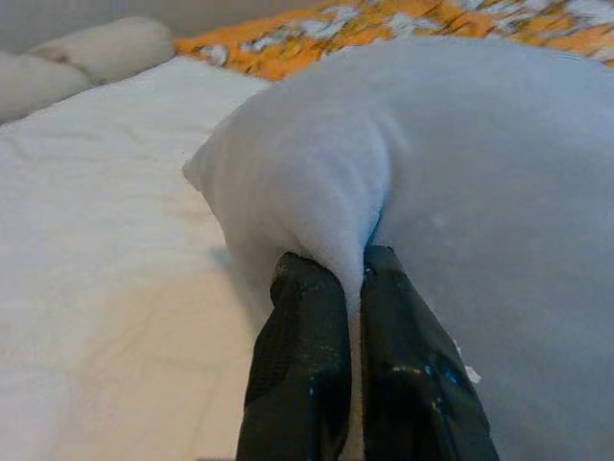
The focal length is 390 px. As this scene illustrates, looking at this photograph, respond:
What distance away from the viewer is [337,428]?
6.5 centimetres

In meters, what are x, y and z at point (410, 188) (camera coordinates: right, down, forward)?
(0.027, -0.012, 0.108)

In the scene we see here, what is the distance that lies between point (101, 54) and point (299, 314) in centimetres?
102.1

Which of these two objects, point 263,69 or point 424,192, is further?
point 263,69

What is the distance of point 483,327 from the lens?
0.089m

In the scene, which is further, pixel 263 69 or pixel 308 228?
pixel 263 69

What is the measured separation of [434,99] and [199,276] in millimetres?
314

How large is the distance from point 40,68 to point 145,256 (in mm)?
689

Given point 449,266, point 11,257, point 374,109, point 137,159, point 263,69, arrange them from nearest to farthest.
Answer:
1. point 449,266
2. point 374,109
3. point 11,257
4. point 137,159
5. point 263,69

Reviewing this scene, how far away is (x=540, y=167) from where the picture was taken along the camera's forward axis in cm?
10.9

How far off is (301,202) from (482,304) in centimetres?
4.9

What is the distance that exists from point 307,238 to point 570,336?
61mm

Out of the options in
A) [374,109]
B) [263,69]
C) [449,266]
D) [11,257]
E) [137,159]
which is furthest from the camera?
[263,69]

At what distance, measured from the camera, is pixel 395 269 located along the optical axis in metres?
0.078

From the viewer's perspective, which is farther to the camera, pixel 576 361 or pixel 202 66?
pixel 202 66

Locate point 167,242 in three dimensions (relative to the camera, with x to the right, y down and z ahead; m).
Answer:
(-0.161, 0.012, 0.431)

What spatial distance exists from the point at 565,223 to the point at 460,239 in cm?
2.6

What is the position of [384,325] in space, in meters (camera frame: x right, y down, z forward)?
(0.012, 0.016, 0.066)

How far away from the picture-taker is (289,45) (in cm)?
86.4

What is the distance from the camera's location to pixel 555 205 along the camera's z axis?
101 millimetres

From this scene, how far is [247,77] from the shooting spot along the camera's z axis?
2.579 ft

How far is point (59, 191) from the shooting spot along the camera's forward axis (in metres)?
0.546

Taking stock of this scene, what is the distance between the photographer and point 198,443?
0.874 ft
